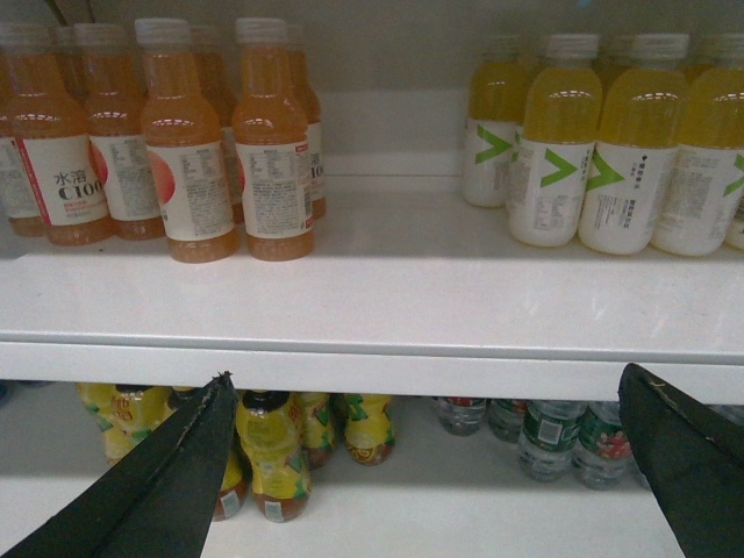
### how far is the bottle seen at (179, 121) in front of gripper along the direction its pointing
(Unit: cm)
Along where the gripper points, the separation between its tips and the bottle seen at (179, 121) is 32.4 cm.

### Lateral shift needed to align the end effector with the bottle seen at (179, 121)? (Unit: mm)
The off-center distance of the bottle seen at (179, 121) from the gripper centerline is 170 mm to the left.

